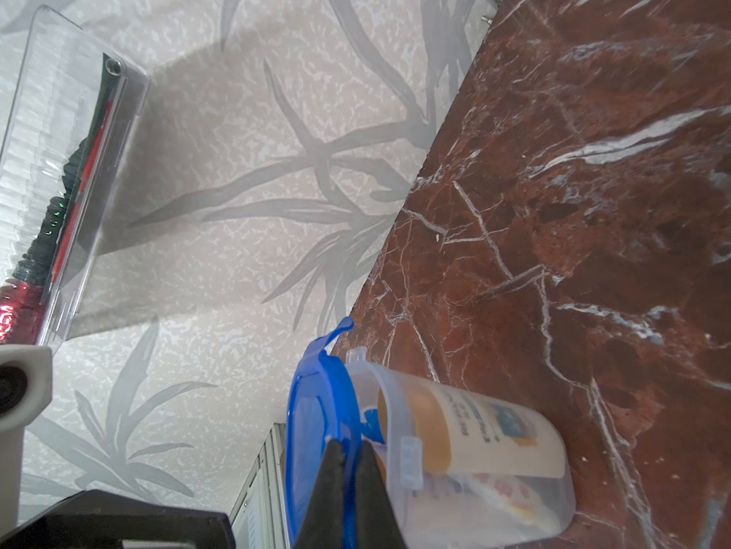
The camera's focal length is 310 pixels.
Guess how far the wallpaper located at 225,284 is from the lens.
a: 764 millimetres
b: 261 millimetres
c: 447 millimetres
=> c
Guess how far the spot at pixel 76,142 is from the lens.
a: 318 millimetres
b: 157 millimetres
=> a
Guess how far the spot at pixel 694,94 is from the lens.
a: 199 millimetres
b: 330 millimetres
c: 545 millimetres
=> a
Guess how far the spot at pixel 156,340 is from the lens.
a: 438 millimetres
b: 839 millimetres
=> a
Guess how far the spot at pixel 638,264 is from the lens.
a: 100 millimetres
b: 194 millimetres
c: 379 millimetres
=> b
